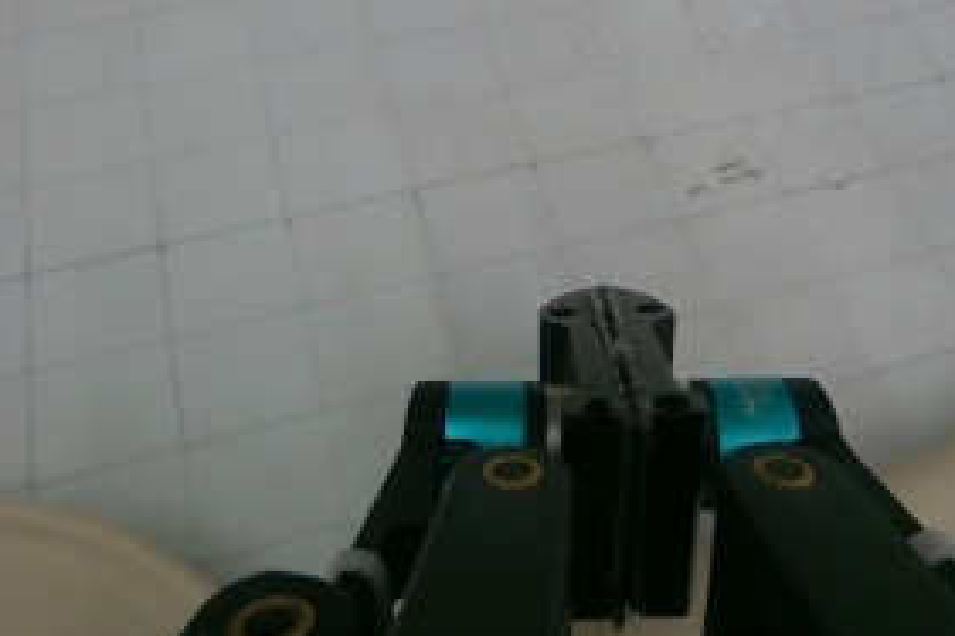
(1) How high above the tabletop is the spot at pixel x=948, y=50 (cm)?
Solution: Around 0.0 cm.
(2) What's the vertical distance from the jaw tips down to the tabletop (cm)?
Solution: Around 1.7 cm.
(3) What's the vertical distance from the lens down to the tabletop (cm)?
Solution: Around 12.2 cm.
